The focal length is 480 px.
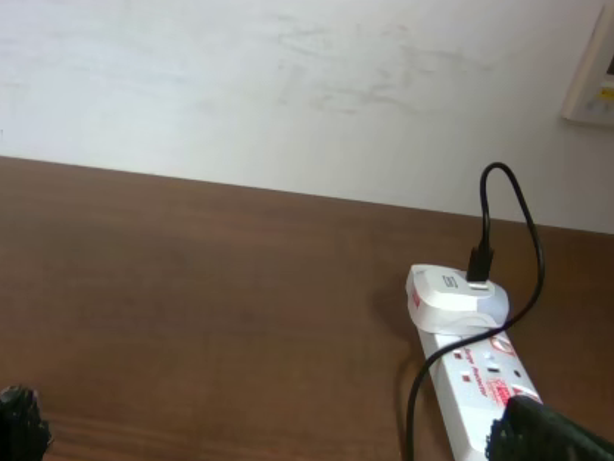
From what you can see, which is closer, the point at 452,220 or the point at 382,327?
the point at 382,327

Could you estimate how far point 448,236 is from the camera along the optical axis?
58.7 cm

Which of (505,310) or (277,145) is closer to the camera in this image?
(505,310)

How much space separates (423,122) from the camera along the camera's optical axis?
1.949 feet

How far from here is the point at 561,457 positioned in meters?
0.077

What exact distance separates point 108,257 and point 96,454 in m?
0.215

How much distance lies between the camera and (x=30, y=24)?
20.86 inches

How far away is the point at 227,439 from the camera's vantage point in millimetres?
284

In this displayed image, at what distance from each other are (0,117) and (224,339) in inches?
17.74

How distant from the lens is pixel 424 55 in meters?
0.558

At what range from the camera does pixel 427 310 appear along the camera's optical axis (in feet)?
1.183

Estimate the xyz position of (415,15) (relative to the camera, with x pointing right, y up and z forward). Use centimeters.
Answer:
(11.9, 23.7, 53.9)

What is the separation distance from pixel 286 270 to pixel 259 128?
0.698ft

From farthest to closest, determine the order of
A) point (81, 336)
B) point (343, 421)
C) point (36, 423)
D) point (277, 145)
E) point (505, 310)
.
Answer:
point (277, 145), point (505, 310), point (81, 336), point (343, 421), point (36, 423)

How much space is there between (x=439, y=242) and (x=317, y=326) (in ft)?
0.768

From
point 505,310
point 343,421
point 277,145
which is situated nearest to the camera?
point 343,421

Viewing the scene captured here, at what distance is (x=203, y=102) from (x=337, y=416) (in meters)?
0.408

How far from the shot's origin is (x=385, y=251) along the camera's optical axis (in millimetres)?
528

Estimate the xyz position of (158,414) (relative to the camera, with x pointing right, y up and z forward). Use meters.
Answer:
(-0.093, -0.116, 0.291)

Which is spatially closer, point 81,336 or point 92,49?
point 81,336

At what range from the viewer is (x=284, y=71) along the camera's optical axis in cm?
56.2

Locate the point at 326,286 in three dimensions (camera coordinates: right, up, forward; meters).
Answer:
(0.017, -0.052, 0.448)

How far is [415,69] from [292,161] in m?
0.181
